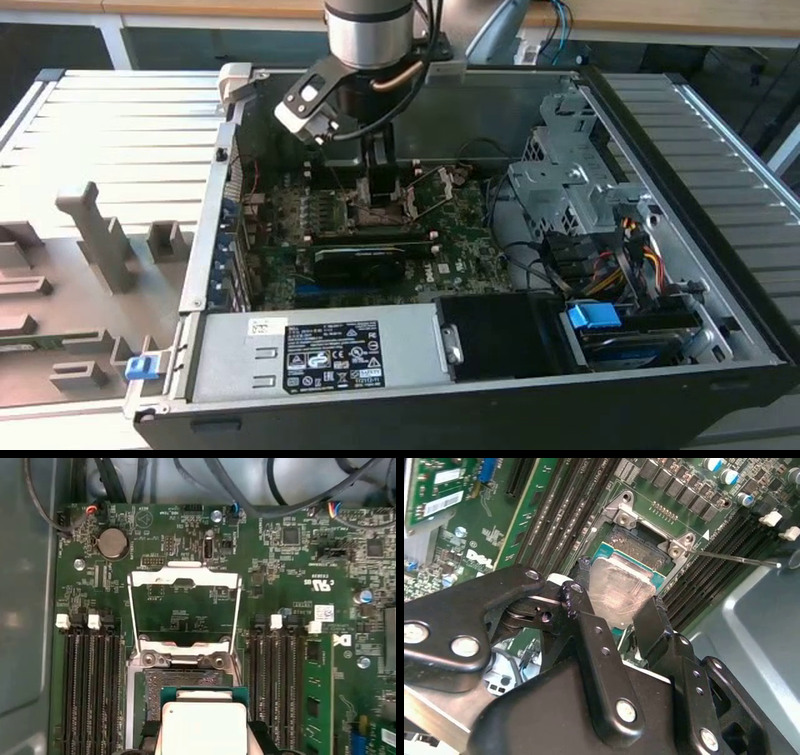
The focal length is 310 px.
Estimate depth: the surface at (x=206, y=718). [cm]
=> 15.2 centimeters
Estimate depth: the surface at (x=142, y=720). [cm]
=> 19.9 centimeters
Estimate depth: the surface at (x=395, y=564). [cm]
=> 21.4 centimeters
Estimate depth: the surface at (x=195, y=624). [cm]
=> 20.8 centimeters
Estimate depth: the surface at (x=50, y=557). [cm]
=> 20.4 centimeters
